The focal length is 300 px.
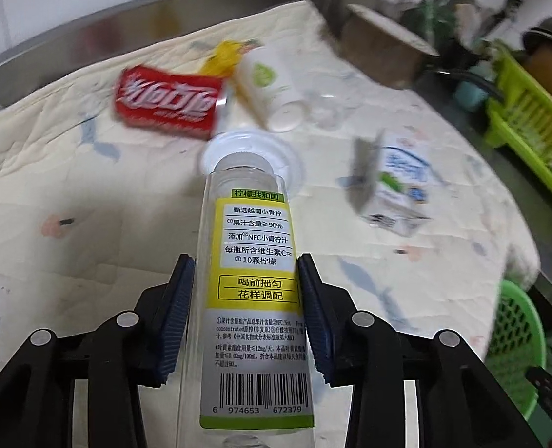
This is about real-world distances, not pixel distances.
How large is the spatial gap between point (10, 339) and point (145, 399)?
11.3 cm

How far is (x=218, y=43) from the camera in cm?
35.4

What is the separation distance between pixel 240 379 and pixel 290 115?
28.2cm

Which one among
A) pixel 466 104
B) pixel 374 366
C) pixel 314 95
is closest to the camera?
pixel 374 366

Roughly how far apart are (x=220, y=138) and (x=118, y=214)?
0.120m

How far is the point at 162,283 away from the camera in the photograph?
0.703 feet

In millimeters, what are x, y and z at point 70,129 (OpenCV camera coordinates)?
(-209, -91, 243)

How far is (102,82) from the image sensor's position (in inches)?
9.65

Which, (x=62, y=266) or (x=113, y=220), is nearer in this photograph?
(x=62, y=266)

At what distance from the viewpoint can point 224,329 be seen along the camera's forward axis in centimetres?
9.8

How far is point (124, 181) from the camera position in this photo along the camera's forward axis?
0.247 metres

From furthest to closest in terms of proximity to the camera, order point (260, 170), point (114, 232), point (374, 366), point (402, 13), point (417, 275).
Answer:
point (402, 13) → point (417, 275) → point (114, 232) → point (260, 170) → point (374, 366)

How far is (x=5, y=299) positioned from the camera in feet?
0.520

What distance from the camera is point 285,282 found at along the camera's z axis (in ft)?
0.380

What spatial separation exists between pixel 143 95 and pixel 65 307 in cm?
19.5

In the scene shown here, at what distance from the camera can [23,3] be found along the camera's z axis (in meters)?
0.133

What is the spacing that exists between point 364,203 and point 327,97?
7.50 inches

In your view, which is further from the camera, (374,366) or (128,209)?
(128,209)

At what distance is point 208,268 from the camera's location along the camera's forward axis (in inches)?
4.50

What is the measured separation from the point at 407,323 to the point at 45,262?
313 mm

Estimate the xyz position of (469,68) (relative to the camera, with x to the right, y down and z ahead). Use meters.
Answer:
(0.460, -0.332, 0.516)

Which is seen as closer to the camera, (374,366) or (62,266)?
(374,366)

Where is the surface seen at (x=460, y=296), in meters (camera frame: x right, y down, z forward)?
(0.199, 0.084, 0.274)
